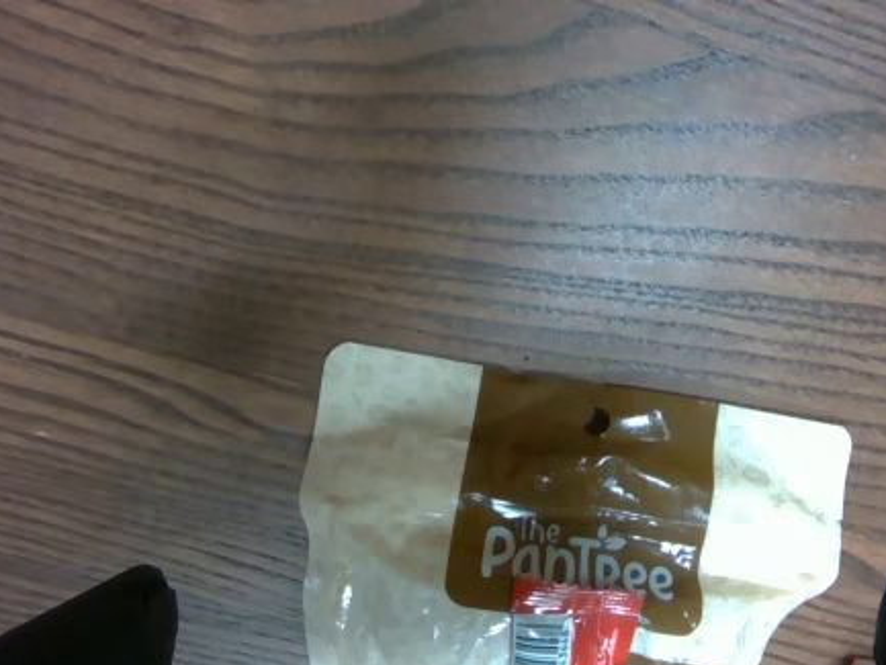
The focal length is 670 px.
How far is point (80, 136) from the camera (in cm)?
17.2
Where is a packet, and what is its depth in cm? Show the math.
Location: (490, 477)
Edges: (309, 534), (788, 610)
Size in the image = sqrt((788 - 309)^2 + (610 - 534)^2) = 485 px
True size: about 13.8 cm
Distance = focal length * true size / size in the image = 670 * 13.8 / 485 = 19.1 cm
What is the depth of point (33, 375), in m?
0.183
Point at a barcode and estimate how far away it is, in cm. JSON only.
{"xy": [541, 633], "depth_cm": 17.2}
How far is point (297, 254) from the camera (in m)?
0.181
